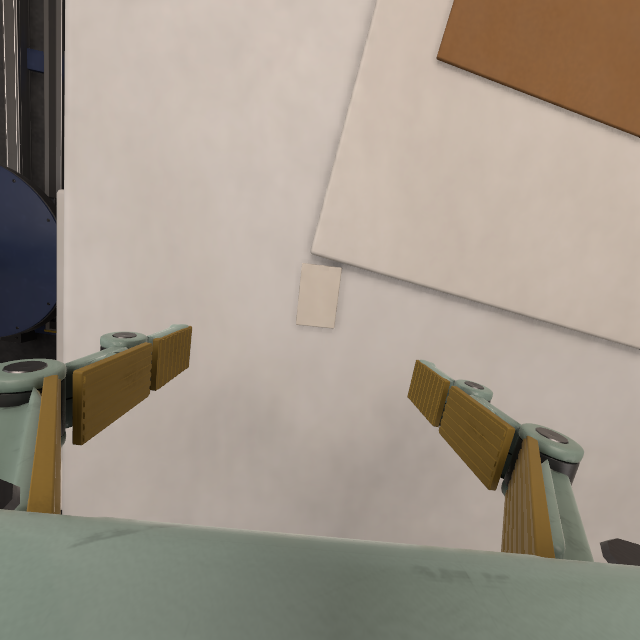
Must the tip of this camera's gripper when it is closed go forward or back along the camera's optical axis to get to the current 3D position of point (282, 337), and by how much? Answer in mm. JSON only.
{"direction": "forward", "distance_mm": 102}

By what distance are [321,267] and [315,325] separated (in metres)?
0.066

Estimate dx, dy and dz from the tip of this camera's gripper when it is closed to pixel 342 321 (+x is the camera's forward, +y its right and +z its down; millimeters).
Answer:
(103, 38, -32)

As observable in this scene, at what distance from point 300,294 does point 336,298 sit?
0.134ft

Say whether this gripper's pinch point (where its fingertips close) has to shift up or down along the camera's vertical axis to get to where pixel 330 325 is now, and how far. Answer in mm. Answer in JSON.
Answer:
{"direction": "up", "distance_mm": 27}

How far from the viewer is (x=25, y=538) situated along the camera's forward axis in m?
0.023

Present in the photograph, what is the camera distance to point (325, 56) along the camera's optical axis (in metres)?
0.253

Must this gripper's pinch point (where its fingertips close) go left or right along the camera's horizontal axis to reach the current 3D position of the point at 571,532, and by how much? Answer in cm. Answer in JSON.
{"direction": "right", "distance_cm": 8.3}

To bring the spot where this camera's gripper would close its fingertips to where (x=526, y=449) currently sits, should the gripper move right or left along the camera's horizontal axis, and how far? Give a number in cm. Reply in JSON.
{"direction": "right", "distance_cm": 9.2}

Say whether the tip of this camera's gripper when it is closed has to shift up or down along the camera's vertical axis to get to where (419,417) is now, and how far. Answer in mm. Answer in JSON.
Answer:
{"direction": "down", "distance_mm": 90}

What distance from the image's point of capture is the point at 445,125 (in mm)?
262

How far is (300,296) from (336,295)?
4.1 centimetres

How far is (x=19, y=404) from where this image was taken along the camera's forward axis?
0.287ft

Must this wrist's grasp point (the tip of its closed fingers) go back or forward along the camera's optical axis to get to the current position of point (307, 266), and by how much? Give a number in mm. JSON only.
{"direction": "forward", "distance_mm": 87}

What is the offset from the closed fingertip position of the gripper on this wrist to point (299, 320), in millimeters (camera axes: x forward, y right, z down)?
(97, -12, -33)

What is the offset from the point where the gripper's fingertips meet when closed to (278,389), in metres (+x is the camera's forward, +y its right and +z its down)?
(0.113, -0.038, 0.050)

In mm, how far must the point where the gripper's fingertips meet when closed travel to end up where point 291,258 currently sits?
135

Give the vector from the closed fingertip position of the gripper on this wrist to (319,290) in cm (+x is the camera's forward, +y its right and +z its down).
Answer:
(9.2, 1.1, -6.7)

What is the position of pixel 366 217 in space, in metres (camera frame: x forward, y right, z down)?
(0.273, 0.049, -0.109)

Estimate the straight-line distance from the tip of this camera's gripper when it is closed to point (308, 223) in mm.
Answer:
160
